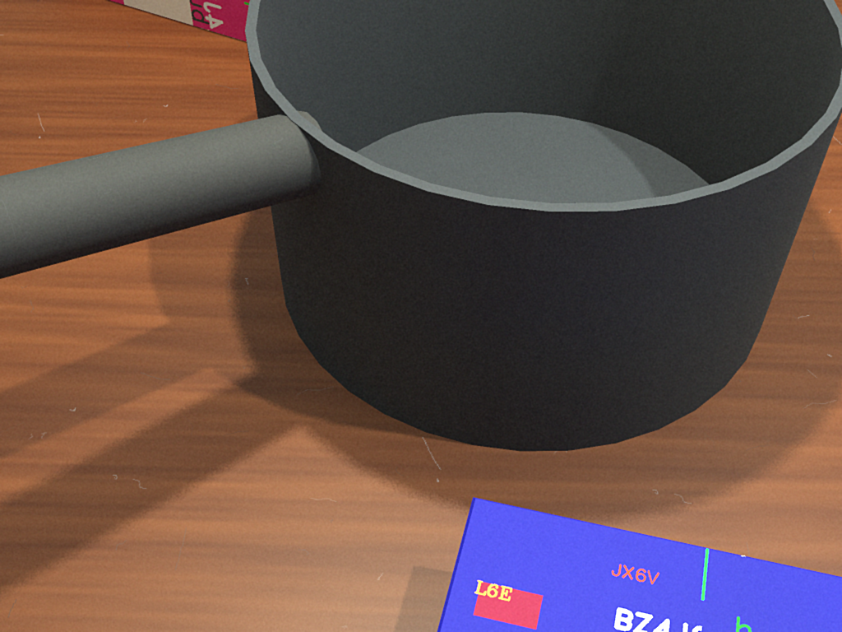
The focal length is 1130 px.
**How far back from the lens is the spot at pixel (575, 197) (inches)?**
16 inches

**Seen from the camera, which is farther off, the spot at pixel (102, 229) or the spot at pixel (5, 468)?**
the spot at pixel (5, 468)

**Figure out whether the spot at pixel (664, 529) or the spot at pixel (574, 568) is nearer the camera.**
the spot at pixel (574, 568)

